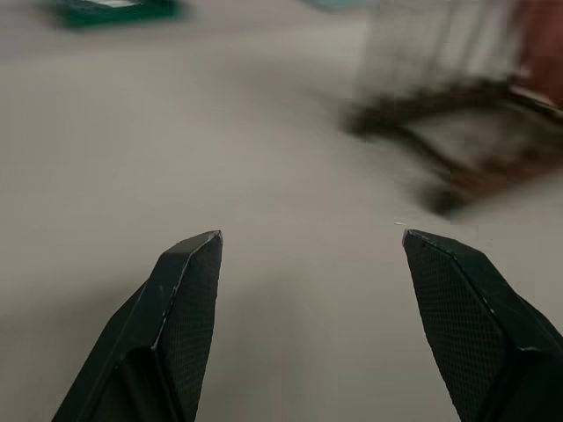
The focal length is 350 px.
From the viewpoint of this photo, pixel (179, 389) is 6.4 cm away.
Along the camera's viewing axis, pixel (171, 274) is 7.1 cm out.
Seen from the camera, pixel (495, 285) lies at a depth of 6.8 cm.
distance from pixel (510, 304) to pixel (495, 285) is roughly 0.5 cm
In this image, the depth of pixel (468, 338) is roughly 6.9 cm.
